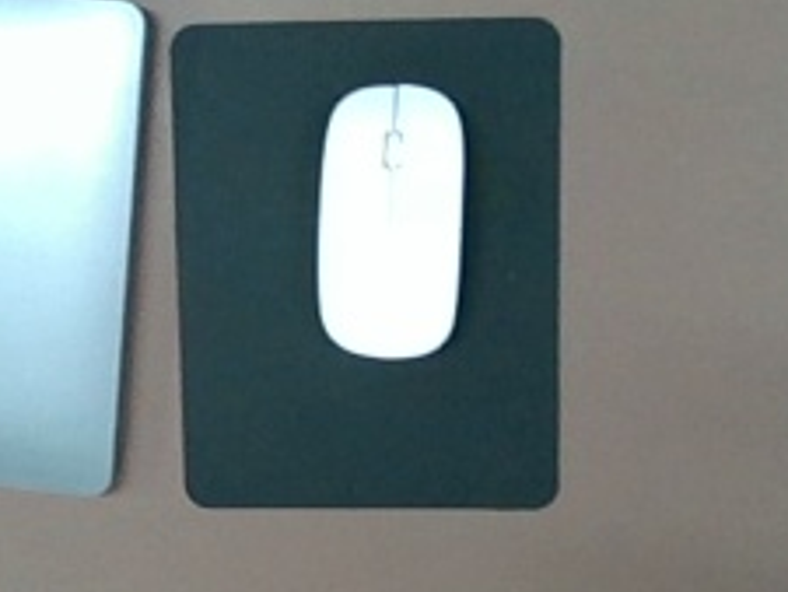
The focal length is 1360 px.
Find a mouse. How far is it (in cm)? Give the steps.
Pixel: (390, 208)
Edge pixels: (384, 359), (395, 86)
Apparent span = sqrt((395 - 384)^2 + (359 - 86)^2) = 273 px
Actual span ≈ 11.3 cm
Distance = focal length * actual span / apparent span = 1360 * 11.3 / 273 = 56.3 cm
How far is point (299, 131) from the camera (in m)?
0.573
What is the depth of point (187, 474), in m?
0.599
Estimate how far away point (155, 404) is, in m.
0.595
